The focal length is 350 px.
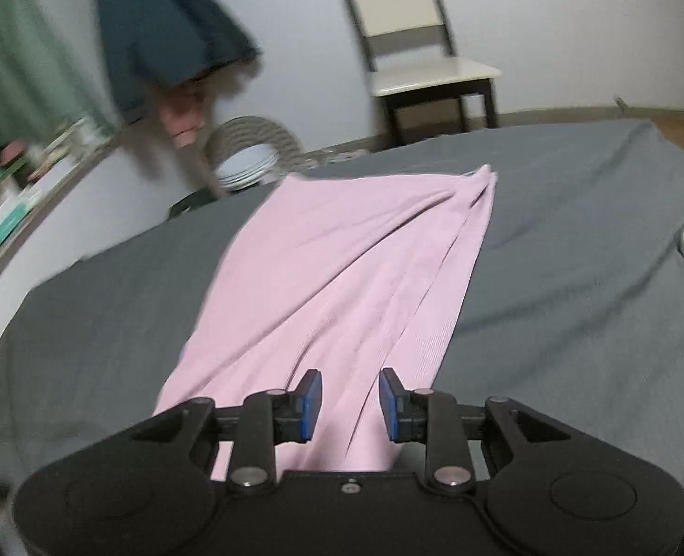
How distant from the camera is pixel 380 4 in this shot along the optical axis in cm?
105.8

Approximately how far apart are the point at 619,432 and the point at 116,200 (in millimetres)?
1427

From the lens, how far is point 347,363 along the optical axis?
22.2 cm

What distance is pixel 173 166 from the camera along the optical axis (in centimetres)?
145.5

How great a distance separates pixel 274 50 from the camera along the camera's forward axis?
49.32 inches

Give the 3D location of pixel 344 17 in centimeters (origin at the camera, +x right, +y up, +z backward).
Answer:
(0.4, 109.3, -116.5)

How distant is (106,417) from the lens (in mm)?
266

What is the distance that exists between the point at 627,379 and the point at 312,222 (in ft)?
1.035

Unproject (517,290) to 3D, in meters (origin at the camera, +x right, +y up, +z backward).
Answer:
(0.132, -0.008, -0.239)

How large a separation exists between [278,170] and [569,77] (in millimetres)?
1488

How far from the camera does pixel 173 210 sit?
120.8 cm

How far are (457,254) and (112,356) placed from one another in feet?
1.216

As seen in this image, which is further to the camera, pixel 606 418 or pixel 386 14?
pixel 386 14

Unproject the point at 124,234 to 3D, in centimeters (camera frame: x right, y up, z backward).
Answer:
(-81.1, 17.0, -111.4)

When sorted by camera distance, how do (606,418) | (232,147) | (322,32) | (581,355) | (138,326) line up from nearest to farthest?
1. (606,418)
2. (581,355)
3. (138,326)
4. (322,32)
5. (232,147)

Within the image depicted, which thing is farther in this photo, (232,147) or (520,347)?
(232,147)

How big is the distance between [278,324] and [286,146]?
1457 millimetres

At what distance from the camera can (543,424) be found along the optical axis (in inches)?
2.77

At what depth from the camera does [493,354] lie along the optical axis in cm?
21.2

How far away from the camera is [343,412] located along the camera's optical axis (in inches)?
7.23

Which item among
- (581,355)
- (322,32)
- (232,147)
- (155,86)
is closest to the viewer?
(581,355)

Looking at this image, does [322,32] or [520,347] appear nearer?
[520,347]

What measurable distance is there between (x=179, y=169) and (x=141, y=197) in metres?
0.333
